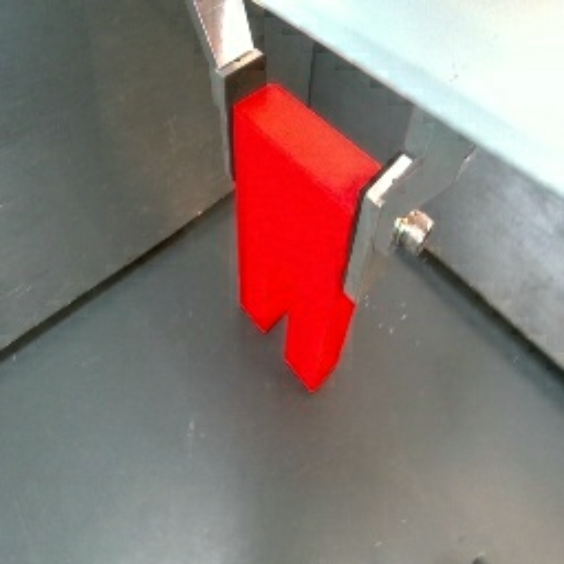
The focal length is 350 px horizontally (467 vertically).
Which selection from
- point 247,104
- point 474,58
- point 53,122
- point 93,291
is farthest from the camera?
point 93,291

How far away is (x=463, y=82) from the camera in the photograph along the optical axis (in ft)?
0.21

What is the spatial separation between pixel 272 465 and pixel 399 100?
205mm

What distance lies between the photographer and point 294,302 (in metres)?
0.17

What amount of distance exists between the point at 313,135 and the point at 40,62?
159 millimetres

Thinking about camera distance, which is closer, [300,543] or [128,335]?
[300,543]

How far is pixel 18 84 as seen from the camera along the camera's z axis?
18.2 centimetres

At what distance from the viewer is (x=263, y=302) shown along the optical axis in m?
0.19

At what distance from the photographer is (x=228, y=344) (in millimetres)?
205

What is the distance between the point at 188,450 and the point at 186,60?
0.606 ft

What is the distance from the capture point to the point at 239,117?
0.14 metres

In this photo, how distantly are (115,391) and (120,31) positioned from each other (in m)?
0.16

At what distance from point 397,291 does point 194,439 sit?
14.6 cm

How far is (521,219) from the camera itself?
212 mm

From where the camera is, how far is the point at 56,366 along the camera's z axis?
0.19 meters

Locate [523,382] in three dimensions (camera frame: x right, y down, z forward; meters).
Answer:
(0.150, 0.044, 0.206)

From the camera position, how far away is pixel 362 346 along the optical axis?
0.21 metres

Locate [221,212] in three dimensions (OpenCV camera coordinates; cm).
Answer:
(-4.0, -4.0, 25.5)

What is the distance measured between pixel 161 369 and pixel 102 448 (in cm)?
4.1

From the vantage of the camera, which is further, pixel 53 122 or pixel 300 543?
pixel 53 122

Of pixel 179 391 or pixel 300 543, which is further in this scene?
pixel 179 391

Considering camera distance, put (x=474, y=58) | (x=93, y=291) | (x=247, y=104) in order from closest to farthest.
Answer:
(x=474, y=58), (x=247, y=104), (x=93, y=291)

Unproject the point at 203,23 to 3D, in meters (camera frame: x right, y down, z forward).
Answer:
(-0.027, -0.073, 0.128)
